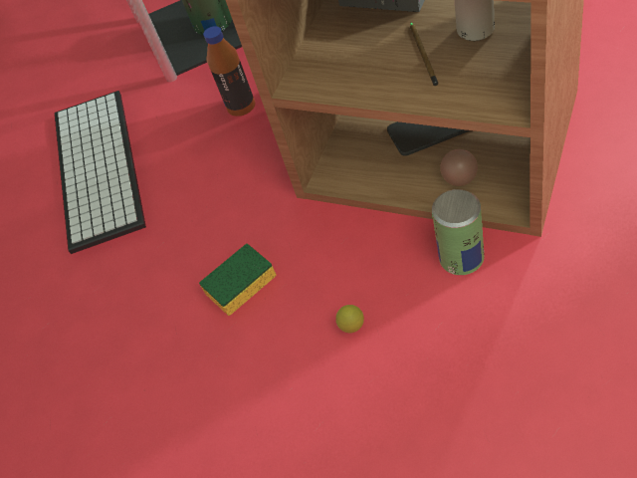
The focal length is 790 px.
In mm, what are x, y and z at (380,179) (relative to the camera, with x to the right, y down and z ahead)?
(99, -95, 1250)

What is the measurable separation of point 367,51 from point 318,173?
239 mm

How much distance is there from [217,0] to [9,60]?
1.597 feet

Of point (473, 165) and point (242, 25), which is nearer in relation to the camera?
point (242, 25)

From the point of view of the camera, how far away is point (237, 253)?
1201mm

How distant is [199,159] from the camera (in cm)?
138.8

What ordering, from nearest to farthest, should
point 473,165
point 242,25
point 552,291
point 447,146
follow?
1. point 242,25
2. point 552,291
3. point 473,165
4. point 447,146

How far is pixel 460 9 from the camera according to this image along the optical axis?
105.7 cm

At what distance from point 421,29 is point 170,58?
0.62 m

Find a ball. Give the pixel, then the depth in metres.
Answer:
(459,167), 1.166 metres

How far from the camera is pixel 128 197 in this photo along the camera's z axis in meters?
1.35

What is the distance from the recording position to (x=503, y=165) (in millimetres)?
1215

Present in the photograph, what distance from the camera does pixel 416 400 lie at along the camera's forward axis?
40.51 inches

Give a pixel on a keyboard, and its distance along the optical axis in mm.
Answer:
(97,172), 1397 mm

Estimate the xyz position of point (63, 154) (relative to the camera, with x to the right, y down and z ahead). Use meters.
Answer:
(-0.460, -0.152, 1.444)

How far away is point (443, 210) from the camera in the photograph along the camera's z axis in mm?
1053

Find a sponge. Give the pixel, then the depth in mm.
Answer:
(238,279), 1171 mm

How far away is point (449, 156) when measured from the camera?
117.7 centimetres

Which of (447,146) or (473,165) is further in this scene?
(447,146)

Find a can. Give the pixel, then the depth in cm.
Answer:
(459, 231), 104.4 cm

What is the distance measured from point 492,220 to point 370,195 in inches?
7.74
